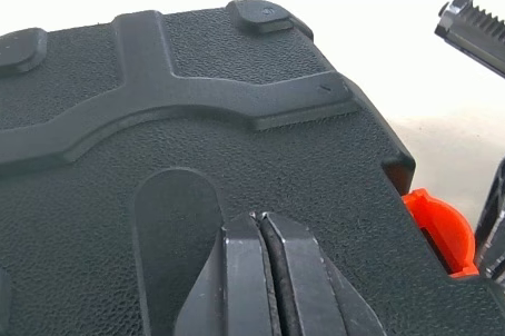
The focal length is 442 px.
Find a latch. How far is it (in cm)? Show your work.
Pixel: (440, 231)
Edges: (420, 188), (476, 274)
Span in pixels = sqrt((476 - 420)**2 + (274 - 188)**2) = 103 px
True span ~ 2.5 cm
Depth = focal length * true span / span in pixels = 442 * 2.5 / 103 = 10.7 cm
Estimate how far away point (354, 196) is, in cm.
11.1
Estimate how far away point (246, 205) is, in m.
0.110
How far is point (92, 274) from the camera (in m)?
0.101
